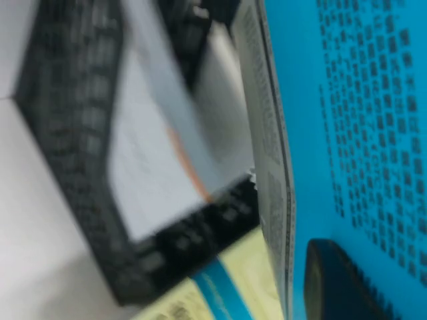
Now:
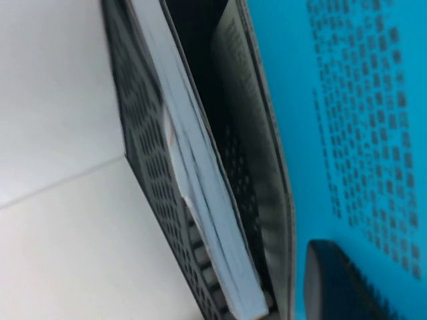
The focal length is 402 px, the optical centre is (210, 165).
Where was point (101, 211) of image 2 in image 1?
[14, 149]
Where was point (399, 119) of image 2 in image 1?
moved
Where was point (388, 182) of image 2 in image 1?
moved
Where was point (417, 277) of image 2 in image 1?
on the gripper
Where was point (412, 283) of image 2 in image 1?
on the gripper
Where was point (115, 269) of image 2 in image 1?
[27, 208]
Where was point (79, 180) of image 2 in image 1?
out of view
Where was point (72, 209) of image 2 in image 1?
out of view
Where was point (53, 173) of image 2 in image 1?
out of view
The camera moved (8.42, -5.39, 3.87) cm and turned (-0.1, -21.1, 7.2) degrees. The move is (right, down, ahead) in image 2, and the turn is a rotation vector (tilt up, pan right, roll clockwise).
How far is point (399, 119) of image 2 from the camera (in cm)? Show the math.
Match in image 1: it moved, so can't triangulate
Depth ≈ 7.6 cm
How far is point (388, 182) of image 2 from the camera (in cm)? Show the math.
Match in image 1: it moved, so can't triangulate
Depth ≈ 8.3 cm
